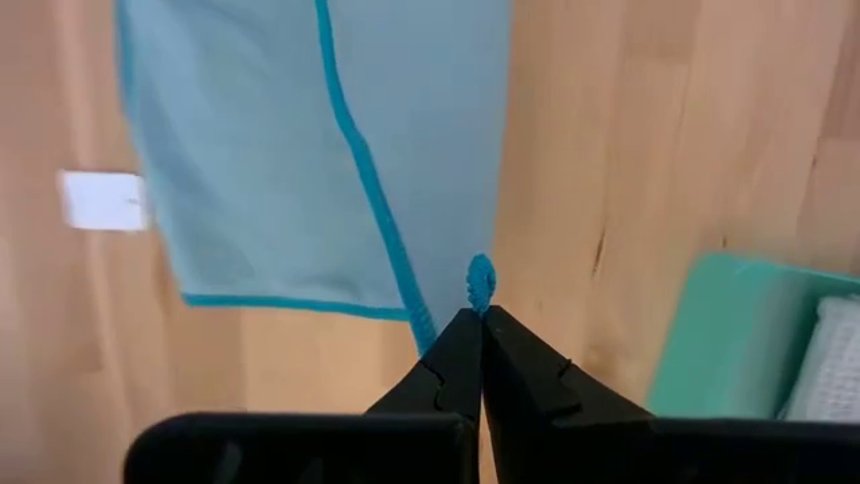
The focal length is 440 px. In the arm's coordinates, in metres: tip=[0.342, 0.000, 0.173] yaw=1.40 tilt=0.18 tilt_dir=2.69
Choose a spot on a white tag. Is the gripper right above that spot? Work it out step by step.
White tag: at (102, 202)
Going straight down, the gripper lands at: (437, 227)
Error right in the image ≈ -0.210 m
Error up in the image ≈ 0.020 m
Image right, in the arm's axes = (cos(yaw), sin(yaw)) = (cos(1.40), sin(1.40)) = (0.170, 0.985)
Image up, in the arm's axes = (-sin(yaw), cos(yaw)) = (-0.985, 0.170)
Move = error right * image right + error up * image up = -0.210 * (0.170, 0.985) + 0.020 * (-0.985, 0.170) = (-0.055, -0.203) m
Goal = tip + move = (0.342, 0.000) + (-0.055, -0.203) = (0.287, -0.203) m
Distance to move = sqrt((-0.055)^2 + (-0.203)^2) = 0.210 m
Lined up (within 0.02 m)? 0.210 >= 0.02, so no
